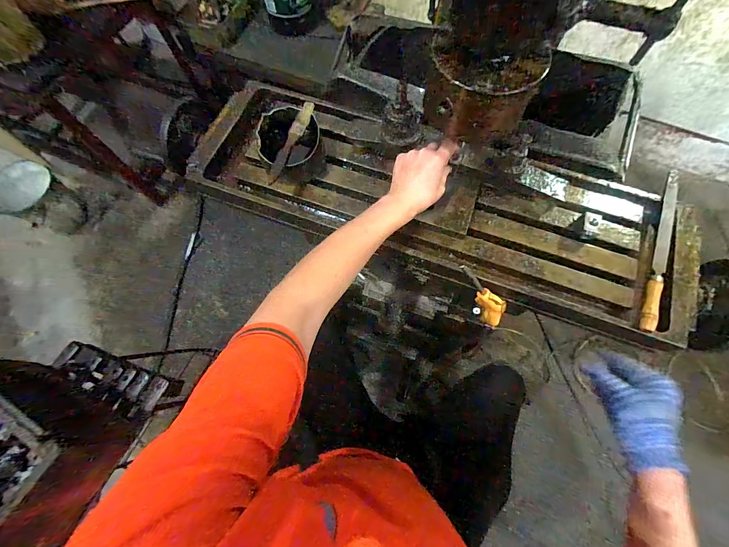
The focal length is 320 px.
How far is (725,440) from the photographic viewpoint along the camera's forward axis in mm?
1281

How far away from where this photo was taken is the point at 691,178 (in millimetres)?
1634

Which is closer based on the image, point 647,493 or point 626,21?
point 626,21

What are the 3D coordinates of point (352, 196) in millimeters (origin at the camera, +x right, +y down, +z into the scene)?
(-20, -128, 530)

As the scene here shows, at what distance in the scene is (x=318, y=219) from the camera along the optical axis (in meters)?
0.522

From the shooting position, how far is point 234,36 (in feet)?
4.279

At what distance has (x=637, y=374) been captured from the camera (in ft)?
1.157

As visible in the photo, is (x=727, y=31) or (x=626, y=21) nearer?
(x=626, y=21)

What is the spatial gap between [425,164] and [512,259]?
0.649ft

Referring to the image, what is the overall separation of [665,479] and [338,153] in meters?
0.583

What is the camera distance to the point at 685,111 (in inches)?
53.41

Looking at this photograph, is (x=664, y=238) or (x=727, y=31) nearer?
(x=664, y=238)

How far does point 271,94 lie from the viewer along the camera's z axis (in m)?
0.618

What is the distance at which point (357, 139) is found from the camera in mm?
554

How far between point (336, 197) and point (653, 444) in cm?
49.6

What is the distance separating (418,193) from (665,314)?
0.397 m

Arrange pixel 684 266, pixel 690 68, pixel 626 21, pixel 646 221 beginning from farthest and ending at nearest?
1. pixel 690 68
2. pixel 646 221
3. pixel 684 266
4. pixel 626 21

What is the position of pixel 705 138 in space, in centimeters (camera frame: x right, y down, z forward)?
(152.0, -60.2, 141.9)

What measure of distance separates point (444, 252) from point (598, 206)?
767 mm

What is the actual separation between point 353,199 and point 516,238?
0.878 feet

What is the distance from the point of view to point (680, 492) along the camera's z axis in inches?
12.11

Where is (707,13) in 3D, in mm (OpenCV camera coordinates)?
(1160, -877, 1076)

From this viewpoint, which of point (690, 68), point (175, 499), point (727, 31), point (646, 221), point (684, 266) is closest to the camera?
point (175, 499)
